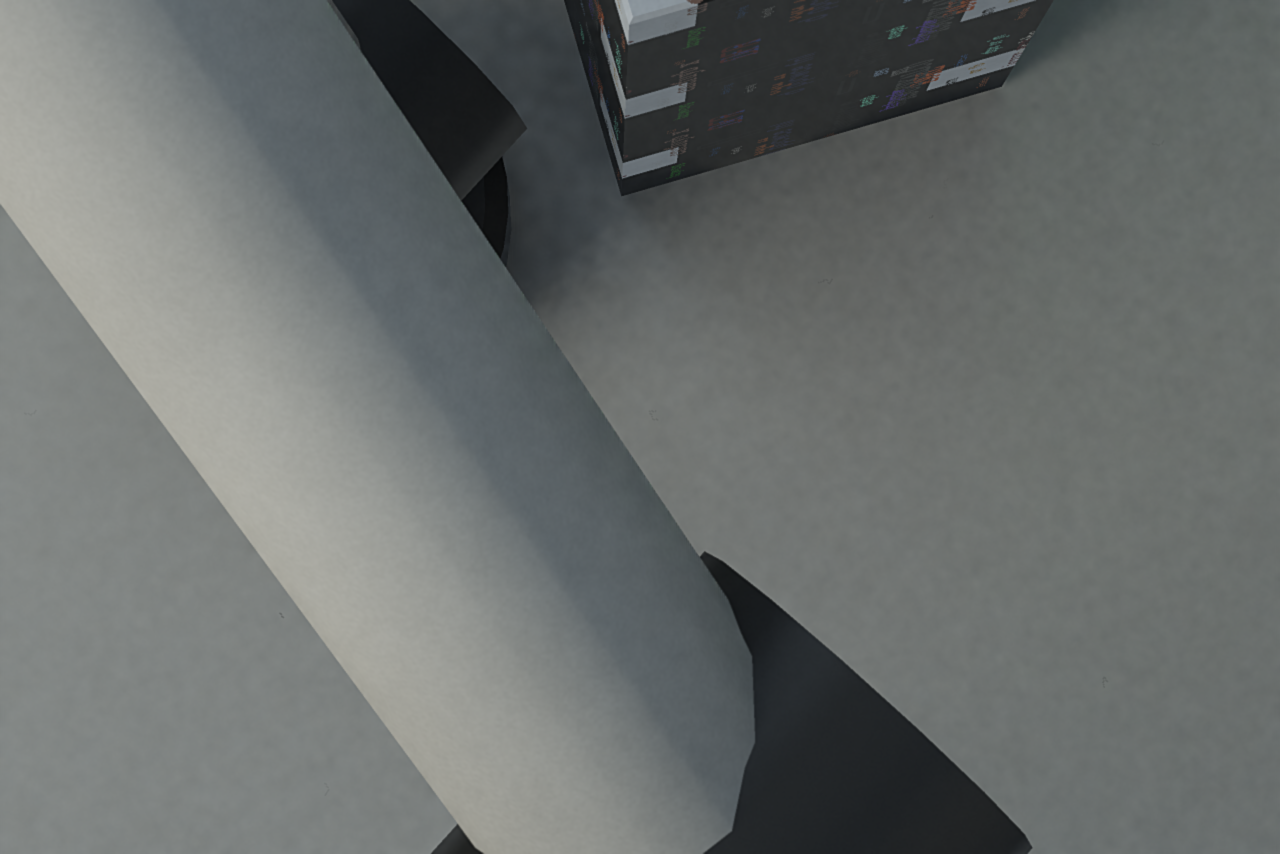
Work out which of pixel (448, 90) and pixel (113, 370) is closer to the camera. Pixel (448, 90) is nearer.
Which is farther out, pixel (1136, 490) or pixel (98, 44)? That would be pixel (1136, 490).
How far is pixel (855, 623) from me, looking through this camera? It's roughly 820mm from the lens.
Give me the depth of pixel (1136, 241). Estimated at 825mm.
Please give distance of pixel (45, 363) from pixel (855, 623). Straight line: 156mm.
